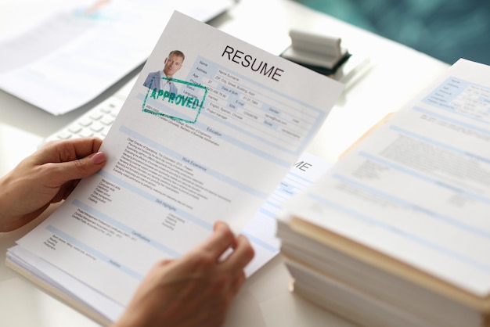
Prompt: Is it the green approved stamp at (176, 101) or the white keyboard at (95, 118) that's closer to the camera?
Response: the green approved stamp

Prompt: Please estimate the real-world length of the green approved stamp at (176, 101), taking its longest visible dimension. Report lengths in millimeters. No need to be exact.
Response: 51 mm

